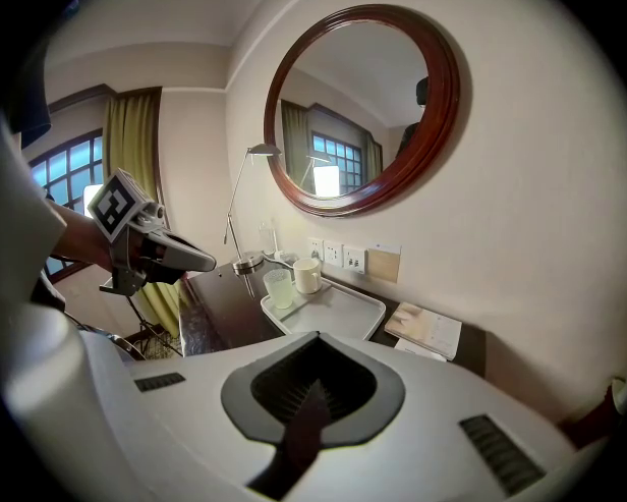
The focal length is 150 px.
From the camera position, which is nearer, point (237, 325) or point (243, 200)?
point (237, 325)

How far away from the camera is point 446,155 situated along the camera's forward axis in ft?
0.769

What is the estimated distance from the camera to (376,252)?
0.444 meters

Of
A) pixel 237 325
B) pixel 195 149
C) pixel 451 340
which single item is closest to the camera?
pixel 451 340

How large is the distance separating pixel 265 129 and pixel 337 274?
0.778 meters

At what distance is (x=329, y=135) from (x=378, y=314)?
556mm

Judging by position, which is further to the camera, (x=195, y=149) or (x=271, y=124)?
(x=195, y=149)

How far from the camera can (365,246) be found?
0.467 metres

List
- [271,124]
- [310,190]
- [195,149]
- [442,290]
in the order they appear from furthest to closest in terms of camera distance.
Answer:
[195,149] > [271,124] > [310,190] > [442,290]

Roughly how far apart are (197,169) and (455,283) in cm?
166.5

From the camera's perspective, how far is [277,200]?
76.3 centimetres

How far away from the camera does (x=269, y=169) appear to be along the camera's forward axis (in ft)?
2.454

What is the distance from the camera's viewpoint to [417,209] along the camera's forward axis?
32.3 cm

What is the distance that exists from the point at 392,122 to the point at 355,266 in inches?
17.24

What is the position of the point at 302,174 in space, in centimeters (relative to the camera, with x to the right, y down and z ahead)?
(-4.4, -30.1, 56.6)

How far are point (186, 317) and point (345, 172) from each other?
0.722 meters

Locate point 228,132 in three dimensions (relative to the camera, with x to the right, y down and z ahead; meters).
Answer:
(-0.734, -1.007, 1.029)

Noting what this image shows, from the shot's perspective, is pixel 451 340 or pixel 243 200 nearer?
pixel 451 340

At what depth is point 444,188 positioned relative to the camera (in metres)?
0.263

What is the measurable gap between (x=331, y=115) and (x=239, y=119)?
90.9cm

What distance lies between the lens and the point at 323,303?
1.443 ft

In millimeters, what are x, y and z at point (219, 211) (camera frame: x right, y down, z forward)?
(-826, -348, 1208)

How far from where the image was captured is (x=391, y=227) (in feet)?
1.275
